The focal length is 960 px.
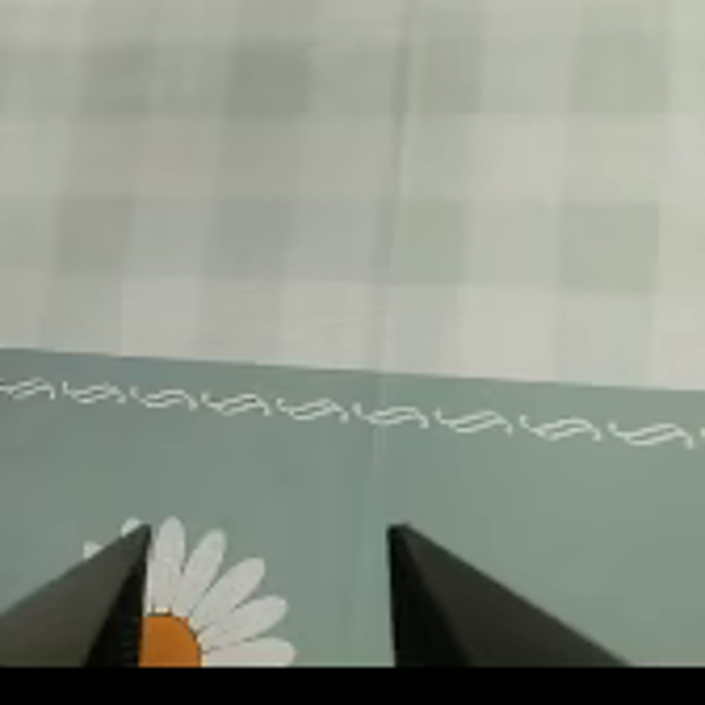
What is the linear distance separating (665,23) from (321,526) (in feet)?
0.86

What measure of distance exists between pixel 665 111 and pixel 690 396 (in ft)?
0.40

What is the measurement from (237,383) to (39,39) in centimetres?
21.1

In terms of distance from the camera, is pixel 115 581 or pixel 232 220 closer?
pixel 115 581

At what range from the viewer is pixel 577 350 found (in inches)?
16.29

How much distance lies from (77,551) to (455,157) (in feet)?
0.81

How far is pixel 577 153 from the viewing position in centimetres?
42.7

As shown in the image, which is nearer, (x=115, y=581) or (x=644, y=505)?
(x=115, y=581)

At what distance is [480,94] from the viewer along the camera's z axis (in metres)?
0.44

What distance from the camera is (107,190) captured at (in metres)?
0.46

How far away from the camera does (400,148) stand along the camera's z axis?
1.446ft

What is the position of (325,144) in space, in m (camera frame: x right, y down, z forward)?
(-0.013, -0.096, 0.447)

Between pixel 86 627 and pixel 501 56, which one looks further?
pixel 501 56

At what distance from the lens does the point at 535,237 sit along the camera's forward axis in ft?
1.39

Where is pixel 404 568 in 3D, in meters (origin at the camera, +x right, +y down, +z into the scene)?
(0.010, 0.040, 0.180)

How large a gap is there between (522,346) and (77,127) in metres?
0.24

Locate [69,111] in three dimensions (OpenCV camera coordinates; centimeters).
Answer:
(-14.2, -12.1, 47.4)

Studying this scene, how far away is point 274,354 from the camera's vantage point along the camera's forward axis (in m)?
0.44

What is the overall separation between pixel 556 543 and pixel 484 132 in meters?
0.18

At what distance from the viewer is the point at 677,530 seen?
0.39 metres

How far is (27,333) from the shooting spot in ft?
1.50
